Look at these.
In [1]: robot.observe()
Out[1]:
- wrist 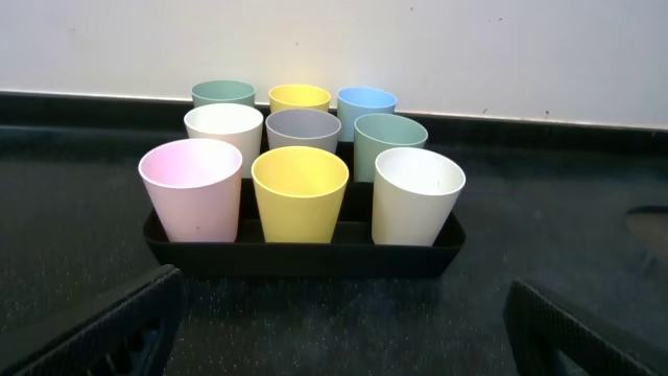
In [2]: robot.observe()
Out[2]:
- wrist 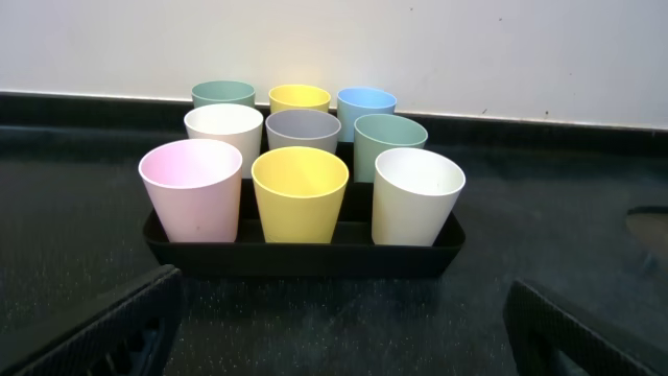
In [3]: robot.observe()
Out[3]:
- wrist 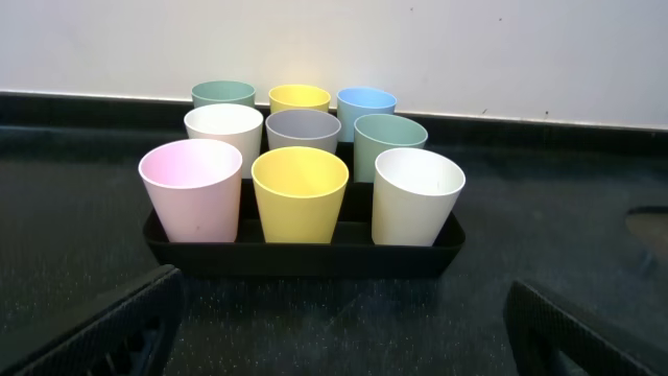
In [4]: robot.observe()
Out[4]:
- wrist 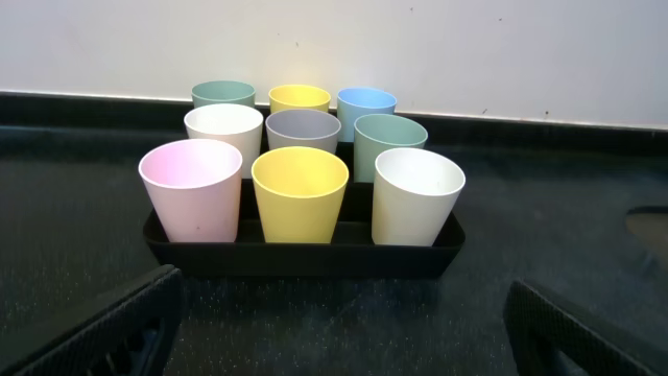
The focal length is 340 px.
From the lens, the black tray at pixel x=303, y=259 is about 26.7 cm away.
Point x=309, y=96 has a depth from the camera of 42.3 cm.
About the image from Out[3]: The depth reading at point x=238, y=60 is 43.5 cm.
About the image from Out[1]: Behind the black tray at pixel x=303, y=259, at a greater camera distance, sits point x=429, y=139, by 23.5 cm.
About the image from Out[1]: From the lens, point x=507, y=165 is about 48.1 cm away.
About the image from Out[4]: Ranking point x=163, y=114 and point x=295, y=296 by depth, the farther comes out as point x=163, y=114.
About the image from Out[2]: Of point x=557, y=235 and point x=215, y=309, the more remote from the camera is point x=557, y=235.
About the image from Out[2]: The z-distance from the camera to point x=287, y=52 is 43.3 cm.
